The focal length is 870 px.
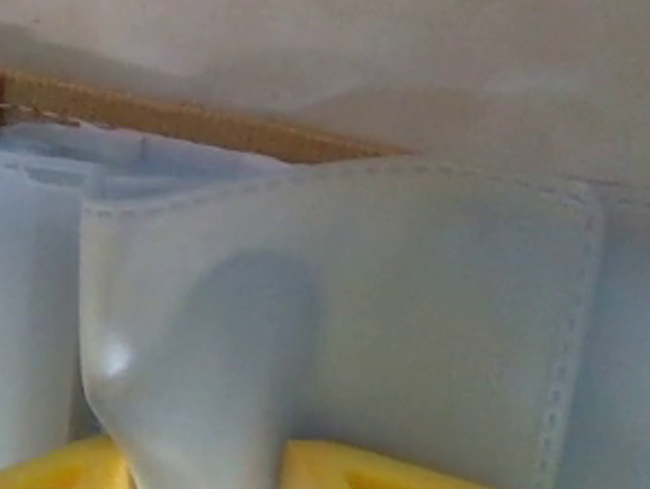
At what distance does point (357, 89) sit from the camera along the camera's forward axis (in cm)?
8.4

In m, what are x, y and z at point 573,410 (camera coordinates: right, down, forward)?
(0.022, 0.015, 0.083)

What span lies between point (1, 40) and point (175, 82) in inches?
0.86

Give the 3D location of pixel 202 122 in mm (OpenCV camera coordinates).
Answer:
(-13, -12, 87)

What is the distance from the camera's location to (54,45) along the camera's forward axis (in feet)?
0.297

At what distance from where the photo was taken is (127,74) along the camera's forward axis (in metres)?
0.089

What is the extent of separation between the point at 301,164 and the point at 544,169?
2.2 centimetres

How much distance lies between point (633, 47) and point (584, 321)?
0.024 meters

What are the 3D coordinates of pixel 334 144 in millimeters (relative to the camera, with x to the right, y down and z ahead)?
(1, -10, 85)

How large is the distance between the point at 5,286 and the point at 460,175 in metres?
0.048

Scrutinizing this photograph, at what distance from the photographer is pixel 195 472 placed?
9.1 centimetres

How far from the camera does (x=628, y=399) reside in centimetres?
8.2

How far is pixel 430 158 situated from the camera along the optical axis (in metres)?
0.083

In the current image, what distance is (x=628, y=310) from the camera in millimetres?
80

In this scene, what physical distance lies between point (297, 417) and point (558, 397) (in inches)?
0.97

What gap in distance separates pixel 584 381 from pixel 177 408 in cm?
3.8

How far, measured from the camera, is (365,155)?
0.084 metres

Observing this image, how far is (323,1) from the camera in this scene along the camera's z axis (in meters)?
0.082
